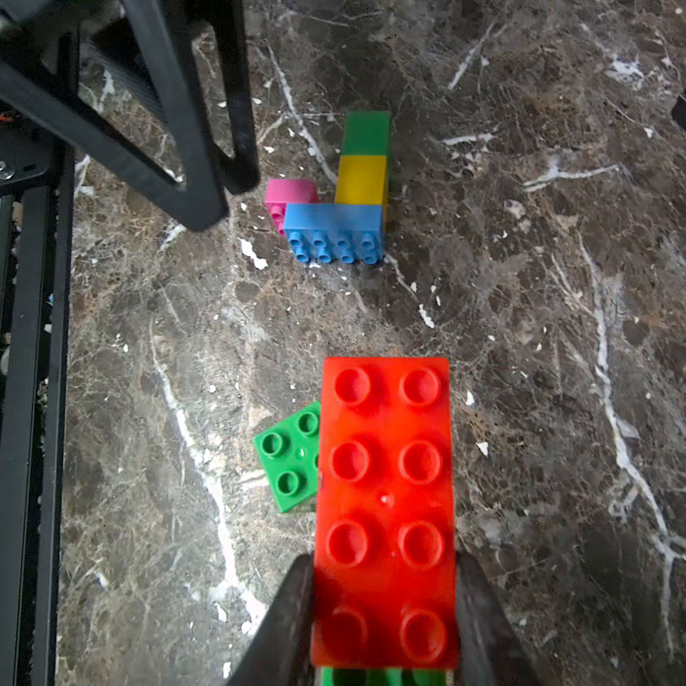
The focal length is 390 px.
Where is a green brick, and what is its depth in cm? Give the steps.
Position in the image: (365, 124)
Endpoints: (344, 132), (389, 134)
Span in the image = √((389 − 344)² + (134 − 132)²) = 45 px
Real span ≈ 3.2 cm
Depth = focal length × real span / span in the image = 390 × 3.2 / 45 = 27.7 cm
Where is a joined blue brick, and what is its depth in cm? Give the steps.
Position in the image: (331, 232)
Endpoints: (285, 232), (382, 234)
Span in the image = √((382 − 285)² + (234 − 232)²) = 97 px
Real span ≈ 6.3 cm
Depth = focal length × real span / span in the image = 390 × 6.3 / 97 = 25.3 cm
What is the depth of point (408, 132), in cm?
31.0
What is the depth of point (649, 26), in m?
0.331
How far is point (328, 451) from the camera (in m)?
0.089
